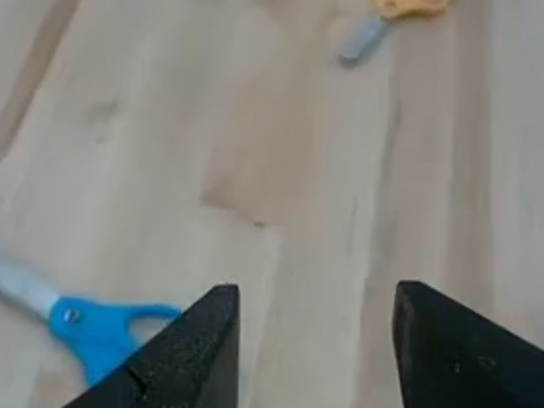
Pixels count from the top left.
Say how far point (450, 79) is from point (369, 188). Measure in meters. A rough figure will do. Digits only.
0.11
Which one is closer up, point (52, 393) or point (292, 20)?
point (52, 393)
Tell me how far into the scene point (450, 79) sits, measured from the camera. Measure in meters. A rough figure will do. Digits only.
0.40
